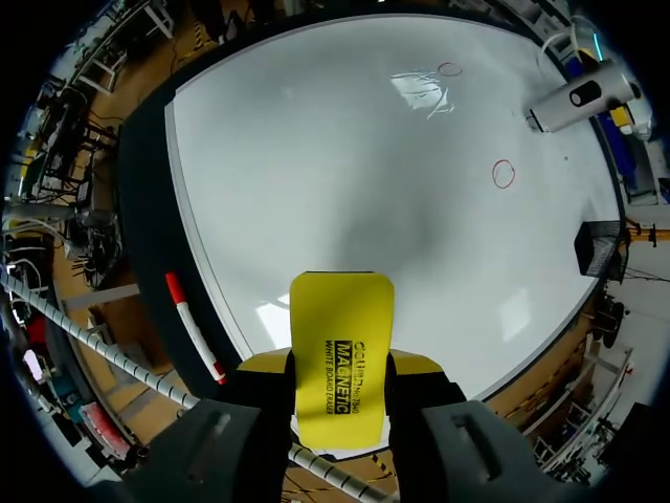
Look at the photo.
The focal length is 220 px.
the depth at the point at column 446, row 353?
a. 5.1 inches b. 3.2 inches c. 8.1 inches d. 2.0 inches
c
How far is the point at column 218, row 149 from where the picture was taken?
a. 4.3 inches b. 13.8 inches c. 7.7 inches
c
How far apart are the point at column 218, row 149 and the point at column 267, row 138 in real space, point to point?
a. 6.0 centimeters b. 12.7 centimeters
a
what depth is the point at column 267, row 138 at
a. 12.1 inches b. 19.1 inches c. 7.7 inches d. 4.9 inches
c
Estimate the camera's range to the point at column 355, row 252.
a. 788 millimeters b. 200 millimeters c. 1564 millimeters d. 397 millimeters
b
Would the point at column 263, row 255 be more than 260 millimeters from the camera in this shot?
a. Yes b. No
b
